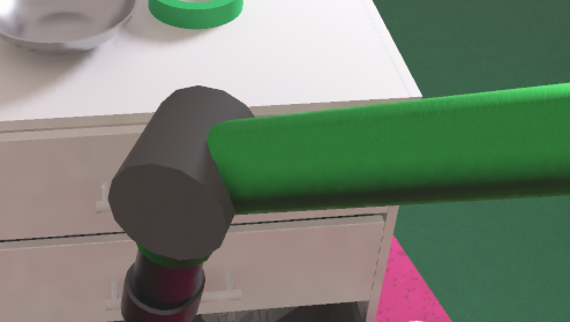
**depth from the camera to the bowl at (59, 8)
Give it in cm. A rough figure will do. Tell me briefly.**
It's roughly 91 cm from the lens.

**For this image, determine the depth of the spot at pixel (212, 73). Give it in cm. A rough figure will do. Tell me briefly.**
Roughly 84 cm from the viewpoint.

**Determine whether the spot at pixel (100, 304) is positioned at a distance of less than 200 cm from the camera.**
yes

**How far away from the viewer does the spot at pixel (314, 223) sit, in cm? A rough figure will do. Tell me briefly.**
It's roughly 91 cm from the lens.

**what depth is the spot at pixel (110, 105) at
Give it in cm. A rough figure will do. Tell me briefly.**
It's roughly 79 cm from the lens.

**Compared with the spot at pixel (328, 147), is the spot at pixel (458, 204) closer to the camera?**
no

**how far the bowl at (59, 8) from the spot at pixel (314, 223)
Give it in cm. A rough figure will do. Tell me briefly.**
Best guess: 36 cm.

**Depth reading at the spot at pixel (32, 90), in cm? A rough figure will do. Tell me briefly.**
The depth is 80 cm.

